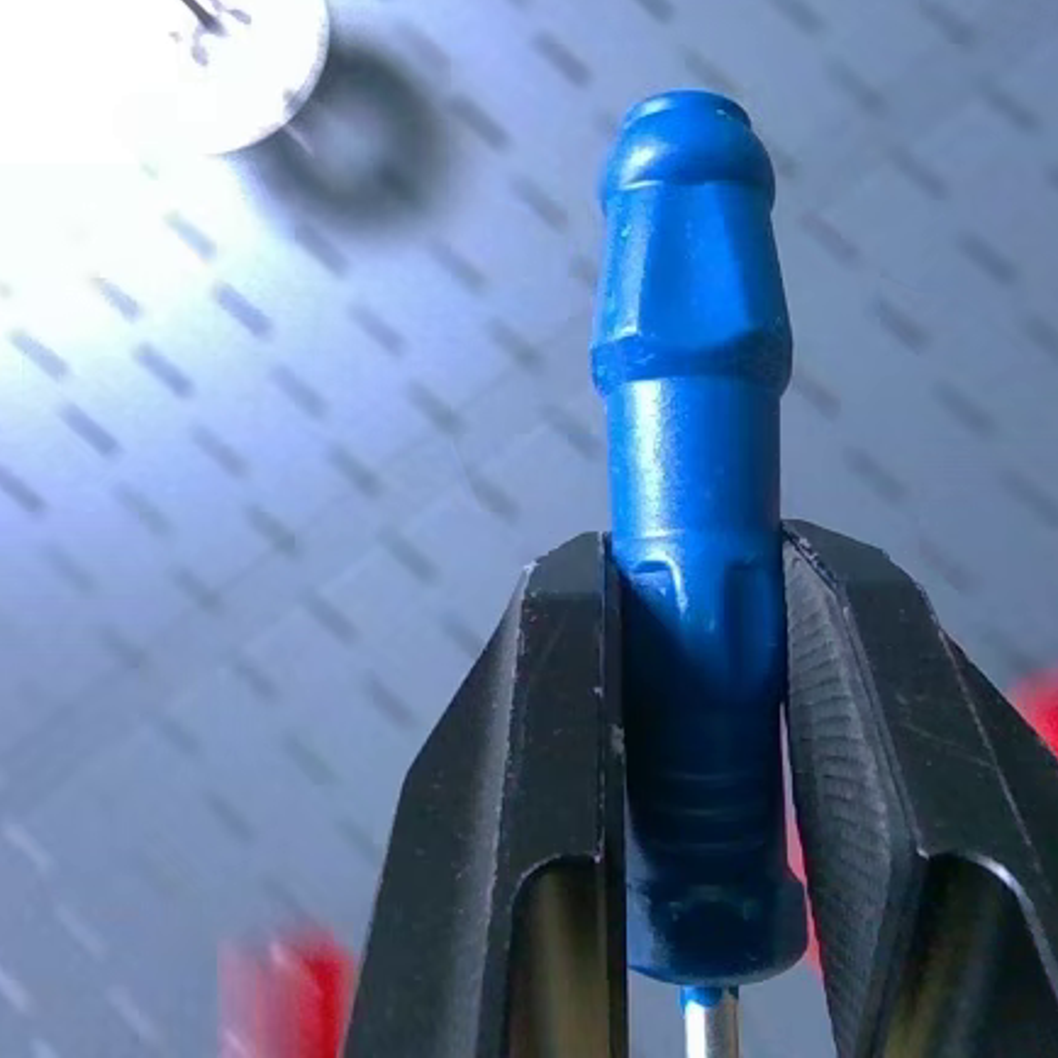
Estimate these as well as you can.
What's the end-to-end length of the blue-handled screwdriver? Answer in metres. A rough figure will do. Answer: Roughly 0.09 m.
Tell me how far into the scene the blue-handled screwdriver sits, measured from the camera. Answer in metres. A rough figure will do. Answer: Roughly 0.10 m.
